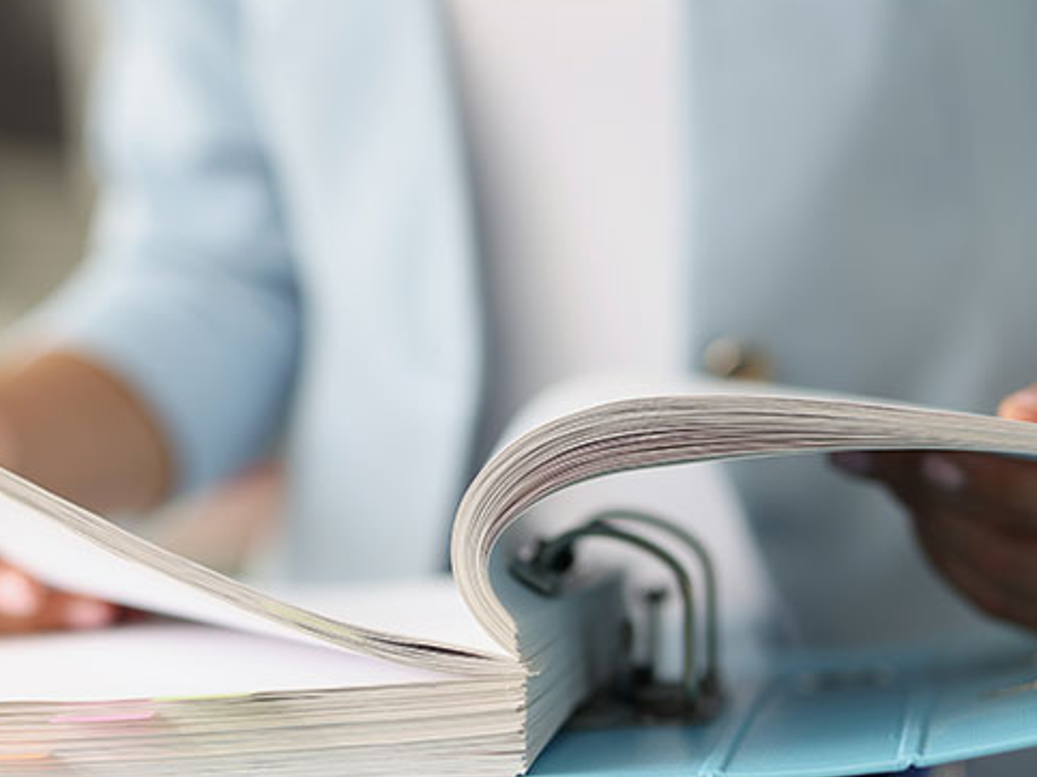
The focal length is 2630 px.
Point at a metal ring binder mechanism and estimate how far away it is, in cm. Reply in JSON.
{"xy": [640, 668], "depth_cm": 75.6}
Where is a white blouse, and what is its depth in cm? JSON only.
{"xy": [567, 99], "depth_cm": 97.7}
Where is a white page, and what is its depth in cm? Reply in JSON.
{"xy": [74, 668], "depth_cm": 71.4}
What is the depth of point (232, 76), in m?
1.113
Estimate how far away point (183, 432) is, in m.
1.037
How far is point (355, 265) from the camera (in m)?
1.008
